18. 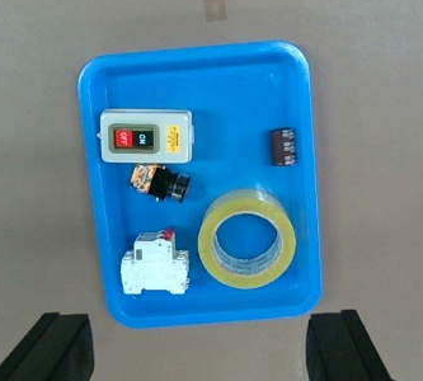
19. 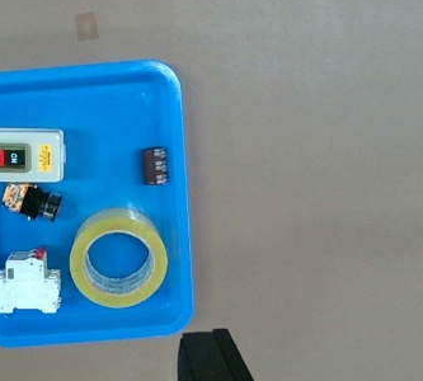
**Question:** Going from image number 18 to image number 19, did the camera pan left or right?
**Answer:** right

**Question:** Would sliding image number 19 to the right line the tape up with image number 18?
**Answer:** yes

